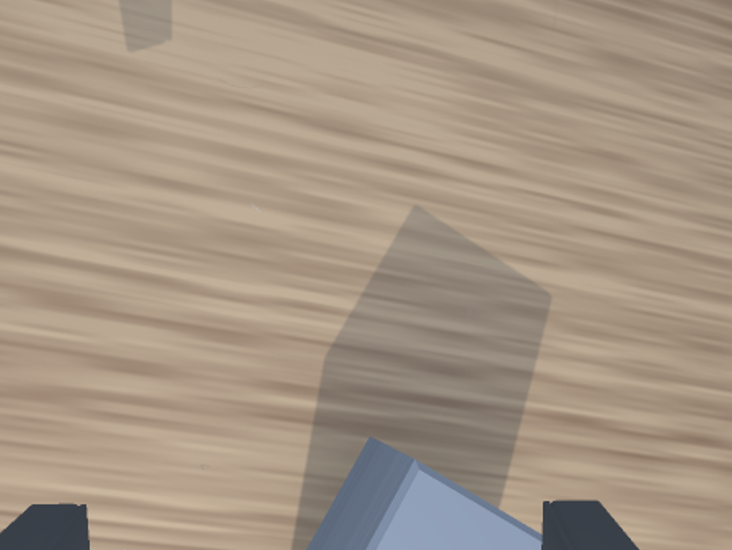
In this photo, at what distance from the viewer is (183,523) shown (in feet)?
0.61

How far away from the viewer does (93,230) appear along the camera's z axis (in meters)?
0.19

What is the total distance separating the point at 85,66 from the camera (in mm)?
191

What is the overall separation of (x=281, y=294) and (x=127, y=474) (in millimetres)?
59

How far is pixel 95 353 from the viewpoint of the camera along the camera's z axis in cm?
18.6

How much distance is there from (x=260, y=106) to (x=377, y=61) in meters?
0.04

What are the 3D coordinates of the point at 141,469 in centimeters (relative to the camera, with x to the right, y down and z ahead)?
(-5.6, 4.8, 18.6)

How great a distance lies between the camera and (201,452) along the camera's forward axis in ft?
0.62

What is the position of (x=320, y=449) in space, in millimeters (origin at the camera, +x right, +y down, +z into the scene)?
(-12, 46, 197)

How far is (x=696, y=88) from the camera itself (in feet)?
0.77

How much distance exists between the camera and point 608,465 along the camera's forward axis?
0.22m

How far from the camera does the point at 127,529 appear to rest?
0.18 metres

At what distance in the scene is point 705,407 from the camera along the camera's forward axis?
0.23 m

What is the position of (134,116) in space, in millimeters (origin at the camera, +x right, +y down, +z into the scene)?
(-60, -41, 193)
